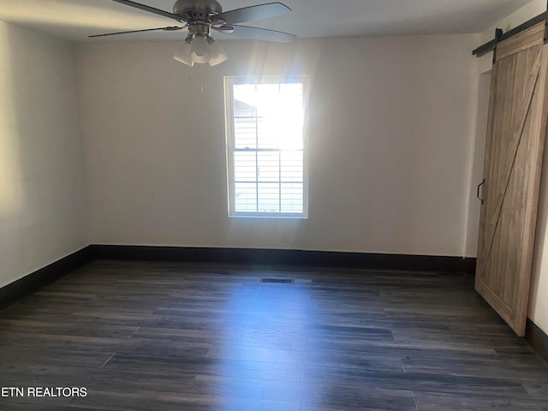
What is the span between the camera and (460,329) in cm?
306

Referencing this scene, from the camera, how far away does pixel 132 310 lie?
135 inches

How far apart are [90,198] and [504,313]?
445 cm

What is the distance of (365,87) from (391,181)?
104 cm

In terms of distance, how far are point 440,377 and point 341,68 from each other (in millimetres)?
3052

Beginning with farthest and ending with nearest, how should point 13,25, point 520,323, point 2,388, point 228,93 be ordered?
point 228,93, point 13,25, point 520,323, point 2,388

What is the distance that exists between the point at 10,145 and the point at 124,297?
68.1 inches

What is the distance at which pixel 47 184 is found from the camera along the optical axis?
4.04 meters

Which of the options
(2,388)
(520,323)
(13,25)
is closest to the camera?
(2,388)

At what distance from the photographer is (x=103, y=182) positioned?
15.3 feet

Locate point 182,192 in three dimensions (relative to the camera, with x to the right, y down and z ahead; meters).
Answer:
(-1.06, -0.15, 4.58)

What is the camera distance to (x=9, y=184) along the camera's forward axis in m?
3.56

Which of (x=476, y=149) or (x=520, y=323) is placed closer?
(x=520, y=323)

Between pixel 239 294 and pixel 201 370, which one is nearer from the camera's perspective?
pixel 201 370

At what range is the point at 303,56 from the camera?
13.7ft

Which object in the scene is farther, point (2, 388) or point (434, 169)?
point (434, 169)

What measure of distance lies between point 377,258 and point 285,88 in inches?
84.9

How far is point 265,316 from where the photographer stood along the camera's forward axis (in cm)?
329

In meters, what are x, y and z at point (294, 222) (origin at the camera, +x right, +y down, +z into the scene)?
(0.23, 0.19, 4.50)

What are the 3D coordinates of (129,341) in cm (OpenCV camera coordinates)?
(-107, 101, 291)

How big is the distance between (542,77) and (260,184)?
9.21ft

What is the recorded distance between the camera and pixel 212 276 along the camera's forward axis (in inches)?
166

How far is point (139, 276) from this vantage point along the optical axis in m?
4.25
